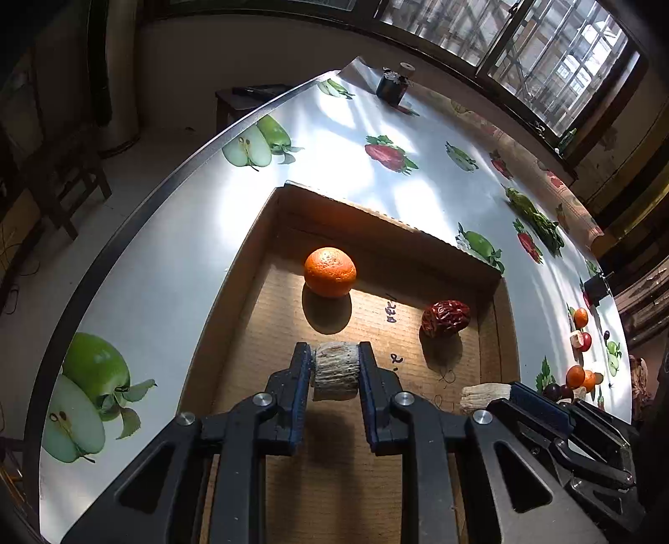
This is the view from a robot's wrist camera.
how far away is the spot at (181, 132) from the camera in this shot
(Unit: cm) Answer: Around 127.3 cm.
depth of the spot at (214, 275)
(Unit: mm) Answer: Around 155 mm.
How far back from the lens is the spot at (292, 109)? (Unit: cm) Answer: Around 25.8 cm.
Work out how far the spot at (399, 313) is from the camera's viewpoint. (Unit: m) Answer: Around 0.183 m.
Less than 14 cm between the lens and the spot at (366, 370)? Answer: Yep.
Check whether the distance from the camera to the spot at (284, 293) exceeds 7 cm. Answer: Yep.
